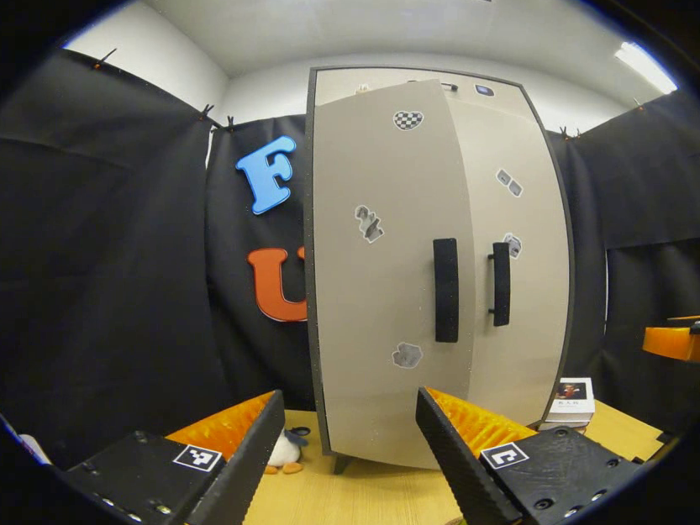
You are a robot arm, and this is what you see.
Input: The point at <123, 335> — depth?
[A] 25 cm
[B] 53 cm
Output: B
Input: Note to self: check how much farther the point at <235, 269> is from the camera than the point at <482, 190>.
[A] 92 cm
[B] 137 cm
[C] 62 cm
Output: C
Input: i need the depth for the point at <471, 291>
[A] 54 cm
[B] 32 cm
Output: B
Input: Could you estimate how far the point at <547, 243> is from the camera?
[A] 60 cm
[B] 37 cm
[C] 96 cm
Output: B
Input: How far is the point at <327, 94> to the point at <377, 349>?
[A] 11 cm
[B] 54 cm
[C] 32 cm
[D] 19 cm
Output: B
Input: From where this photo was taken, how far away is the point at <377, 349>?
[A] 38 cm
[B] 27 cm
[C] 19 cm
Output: A
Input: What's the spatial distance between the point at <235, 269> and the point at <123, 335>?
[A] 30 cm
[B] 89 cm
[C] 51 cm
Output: C
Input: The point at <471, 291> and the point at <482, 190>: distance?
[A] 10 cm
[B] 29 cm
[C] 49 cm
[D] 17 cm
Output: D
